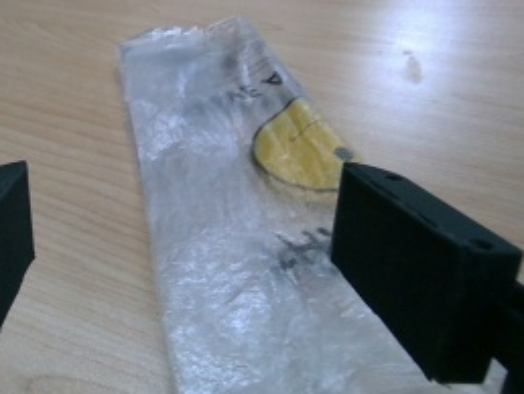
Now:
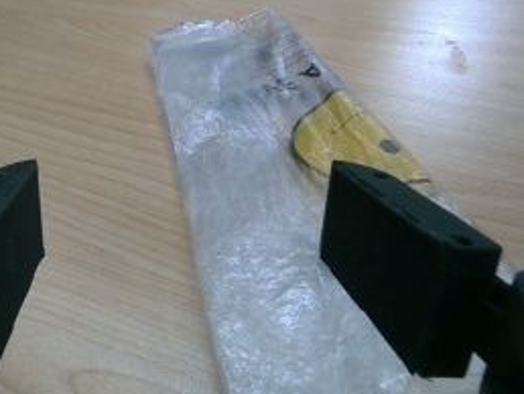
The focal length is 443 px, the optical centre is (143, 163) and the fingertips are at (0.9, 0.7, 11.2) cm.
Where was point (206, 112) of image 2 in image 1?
[170, 119]
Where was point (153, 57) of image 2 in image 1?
[121, 63]
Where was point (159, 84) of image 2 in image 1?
[125, 90]
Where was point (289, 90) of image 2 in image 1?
[252, 97]
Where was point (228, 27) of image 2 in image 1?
[196, 34]
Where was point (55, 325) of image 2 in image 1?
[14, 331]
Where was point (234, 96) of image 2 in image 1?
[198, 103]
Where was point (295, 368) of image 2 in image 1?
[243, 370]
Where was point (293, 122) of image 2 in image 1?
[254, 129]
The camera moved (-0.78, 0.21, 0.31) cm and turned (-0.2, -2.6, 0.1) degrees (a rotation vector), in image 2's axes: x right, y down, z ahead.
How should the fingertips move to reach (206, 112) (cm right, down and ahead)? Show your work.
In image 1: (170, 119)
Lens distortion: small
Corrected for the turn = (170, 119) rotated by (0.2, 2.6, -0.1) degrees = (190, 117)
Shift in x = 190 - 206 = -16 px
Pixels from centre = 190 - 143 = 47 px
Depth = (focal length · move right - pixels from centre · move ahead) / shift = (443 · (-0.78) - 47 · 0.31) / (-16) = (-345.54 - 14.57) / (-16) = -360.11 / (-16) = 22.5 cm
Right of the camera = (x - centre x) · depth / focal length = (206 - 143) · 22.5 / 443 = 3.2 cm
Down from the camera = (y - centre y) · depth / focal length = (112 - 163) · 22.5 / 443 = -2.6 cm
Offset = (right, down, depth) - fingertips = (3.2, -2.6, 22.5) - (0.9, 0.7, 11.2) = (2.3, -3.3, 11.3) cm
If I closed now, would that point be between the fingertips? no
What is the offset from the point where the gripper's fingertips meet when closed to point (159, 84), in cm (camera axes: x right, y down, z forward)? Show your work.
In image 1: (125, 90)
Lens distortion: small
Corrected for the turn = (125, 90) rotated by (0.2, 2.6, -0.1) degrees = (145, 88)
Shift in x = 145 - 159 = -14 px
Pixels from centre = 145 - 143 = 2 px
Depth = (focal length · move right - pixels from centre · move ahead) / shift = (443 · (-0.78) - 2 · 0.31) / (-14) = (-345.54 - 0.62) / (-14) = -346.16 / (-14) = 24.7 cm
Right of the camera = (x - centre x) · depth / focal length = (159 - 143) · 24.7 / 443 = 0.9 cm
Down from the camera = (y - centre y) · depth / focal length = (84 - 163) · 24.7 / 443 = -4.4 cm
Offset = (right, down, depth) - fingertips = (0.9, -4.4, 24.7) - (0.9, 0.7, 11.2) = (0.0, -5.1, 13.5) cm
If I closed now, would that point be between the fingertips? no
